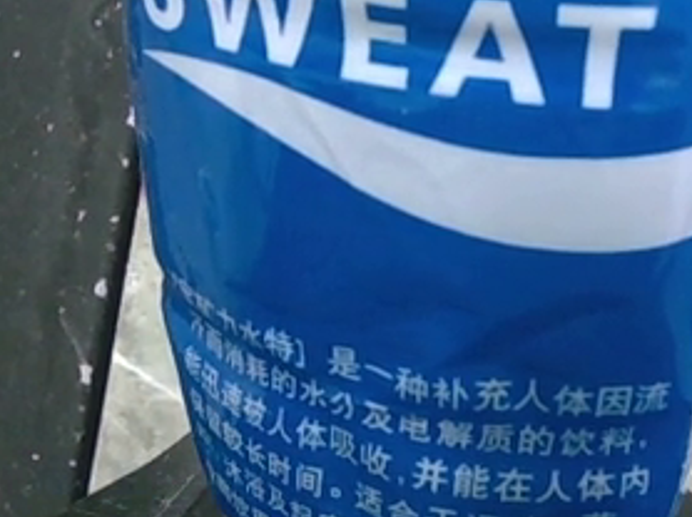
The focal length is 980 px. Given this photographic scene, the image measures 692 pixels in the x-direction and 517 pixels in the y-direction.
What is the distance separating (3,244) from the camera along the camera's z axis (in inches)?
9.48

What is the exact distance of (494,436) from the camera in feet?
0.208

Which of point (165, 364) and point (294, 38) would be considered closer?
point (294, 38)

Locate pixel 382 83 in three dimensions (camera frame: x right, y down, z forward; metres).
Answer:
(0.002, -0.010, 0.055)

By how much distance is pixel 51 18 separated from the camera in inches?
9.45

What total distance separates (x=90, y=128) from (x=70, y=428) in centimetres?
7.1

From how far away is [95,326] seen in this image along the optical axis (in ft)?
0.782

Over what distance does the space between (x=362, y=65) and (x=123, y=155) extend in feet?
0.627

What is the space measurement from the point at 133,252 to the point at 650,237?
7.63 inches

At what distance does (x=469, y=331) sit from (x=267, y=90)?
0.019 m

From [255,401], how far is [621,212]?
0.101 feet

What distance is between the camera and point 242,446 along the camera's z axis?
0.076m

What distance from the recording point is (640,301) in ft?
0.193

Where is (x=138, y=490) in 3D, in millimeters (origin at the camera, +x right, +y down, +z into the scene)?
(-21, 24, 102)

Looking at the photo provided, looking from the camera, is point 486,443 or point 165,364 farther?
point 165,364

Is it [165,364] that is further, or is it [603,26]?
[165,364]

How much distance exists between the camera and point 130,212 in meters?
0.240

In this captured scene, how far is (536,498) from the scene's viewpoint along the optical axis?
0.066 m

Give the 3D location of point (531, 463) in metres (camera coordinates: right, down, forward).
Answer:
(0.012, 0.014, 0.064)

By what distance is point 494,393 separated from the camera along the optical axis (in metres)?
0.062
